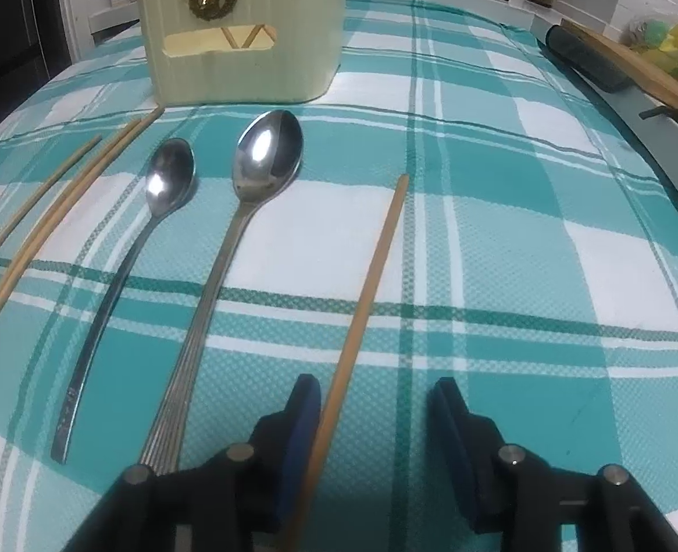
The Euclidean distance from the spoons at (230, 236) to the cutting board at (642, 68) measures 47.8 cm.
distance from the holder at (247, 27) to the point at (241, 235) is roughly 16.8 cm
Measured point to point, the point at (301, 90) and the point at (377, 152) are 9.1 cm apart.
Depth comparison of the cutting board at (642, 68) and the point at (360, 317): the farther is the cutting board at (642, 68).
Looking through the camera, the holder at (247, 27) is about 20.9 cm away.
